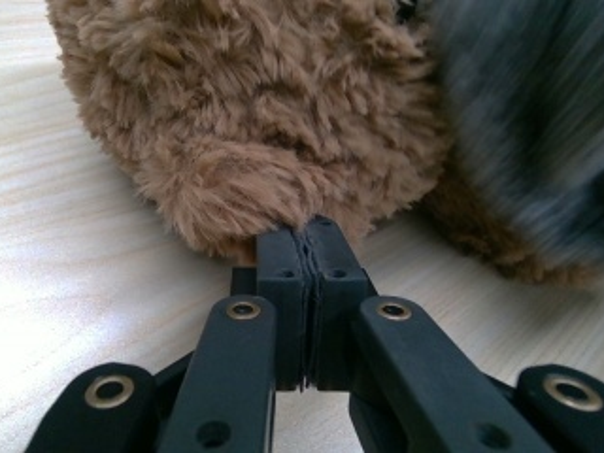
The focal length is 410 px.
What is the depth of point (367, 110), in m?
0.10
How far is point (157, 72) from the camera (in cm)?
9.2
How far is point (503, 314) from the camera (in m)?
0.16
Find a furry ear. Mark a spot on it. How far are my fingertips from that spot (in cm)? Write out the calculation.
Where the fingertips would meet: pixel (295, 249), depth ≈ 11.2 cm
Furry ear: pixel (236, 189), depth ≈ 9.3 cm
Forward = object depth - fingertip depth = 9.3 - 11.2 = -1.9 cm
Right of the fingertips ≈ -1.5 cm
Down from the fingertips ≈ -1.5 cm
Straight-line distance = √(forward² + right² + down²) = √((-1.9)² + (-1.5)² + (-1.5)²) = 2.8 cm
